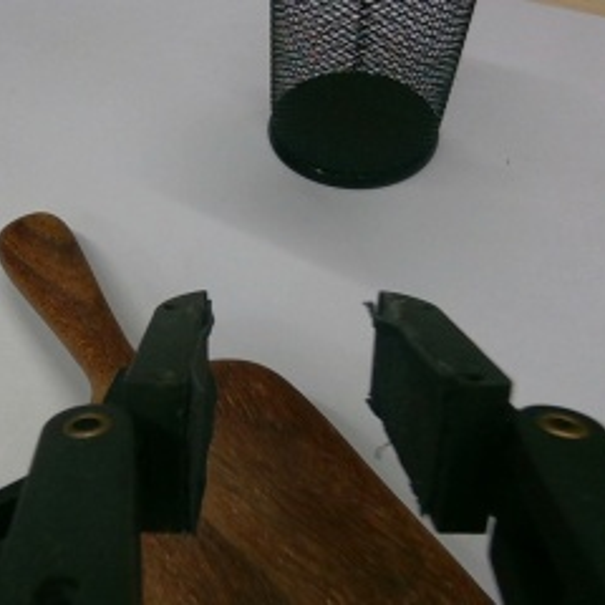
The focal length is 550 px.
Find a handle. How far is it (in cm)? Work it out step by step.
Position in the image: (41, 255)
Edge pixels: (44, 320), (96, 285)
Size in pixels = √((96 − 44)² + (320 − 285)²) = 63 px
Physical size ≈ 2.2 cm
Depth = focal length × physical size ÷ size in pixels = 550 × 2.2 ÷ 63 = 19.2 cm
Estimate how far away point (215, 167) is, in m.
0.26
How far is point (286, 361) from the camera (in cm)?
20.2
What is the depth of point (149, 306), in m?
0.22
